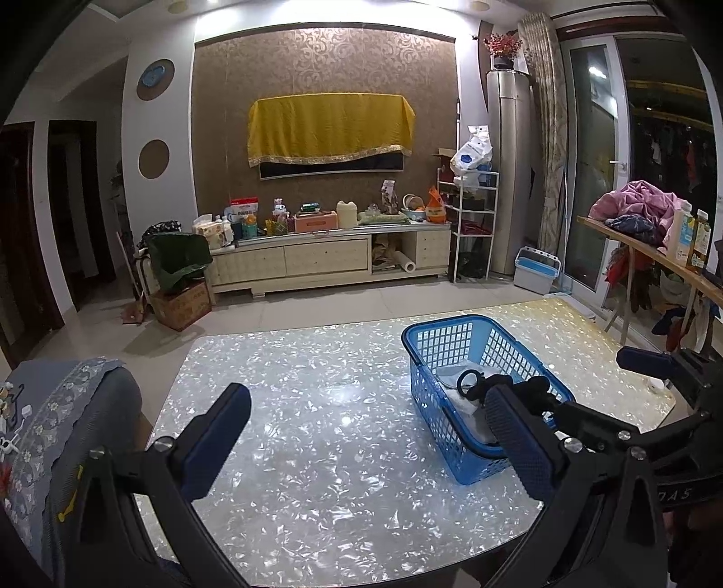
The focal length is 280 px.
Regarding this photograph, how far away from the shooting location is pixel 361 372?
0.533 m

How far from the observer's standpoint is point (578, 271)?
5.818ft

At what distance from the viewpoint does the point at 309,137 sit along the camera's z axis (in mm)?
1574

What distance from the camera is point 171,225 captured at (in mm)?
1518

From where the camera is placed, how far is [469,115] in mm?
1680

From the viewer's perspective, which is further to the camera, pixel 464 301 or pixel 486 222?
pixel 486 222

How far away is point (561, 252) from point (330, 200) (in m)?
1.833

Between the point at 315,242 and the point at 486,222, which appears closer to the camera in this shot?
the point at 315,242

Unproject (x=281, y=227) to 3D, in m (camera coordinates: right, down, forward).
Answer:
(-0.501, -0.447, 1.561)

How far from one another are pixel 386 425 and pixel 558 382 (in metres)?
0.272

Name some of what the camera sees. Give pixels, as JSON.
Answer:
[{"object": "blue-grey floral cover", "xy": [68, 407]}, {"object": "wooden side table", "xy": [637, 246]}]

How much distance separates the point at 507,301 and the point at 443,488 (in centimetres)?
160.3

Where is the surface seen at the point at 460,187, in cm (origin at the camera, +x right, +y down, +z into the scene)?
(62.0, -74.9, 162.6)

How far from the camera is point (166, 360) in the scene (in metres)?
1.158

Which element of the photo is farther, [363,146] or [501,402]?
[363,146]

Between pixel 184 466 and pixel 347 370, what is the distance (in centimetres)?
49.1

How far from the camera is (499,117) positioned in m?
1.511

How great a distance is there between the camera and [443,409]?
29.6cm
